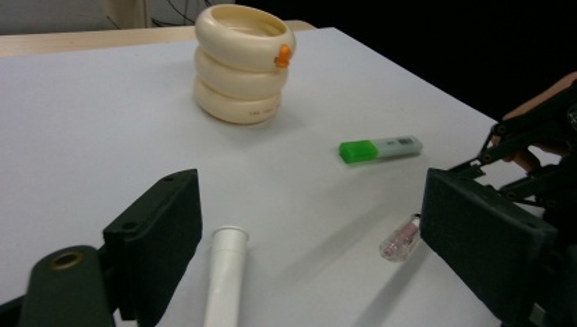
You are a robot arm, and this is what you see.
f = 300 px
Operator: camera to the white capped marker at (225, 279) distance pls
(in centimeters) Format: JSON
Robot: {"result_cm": 18.2}
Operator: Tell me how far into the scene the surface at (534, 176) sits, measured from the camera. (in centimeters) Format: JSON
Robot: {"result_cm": 20.6}
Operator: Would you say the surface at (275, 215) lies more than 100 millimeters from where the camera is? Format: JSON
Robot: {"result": true}
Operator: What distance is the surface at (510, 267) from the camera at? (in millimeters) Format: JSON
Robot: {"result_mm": 68}
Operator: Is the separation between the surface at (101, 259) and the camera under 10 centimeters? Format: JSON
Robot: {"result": true}
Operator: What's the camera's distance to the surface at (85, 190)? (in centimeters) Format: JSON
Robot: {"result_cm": 22.6}
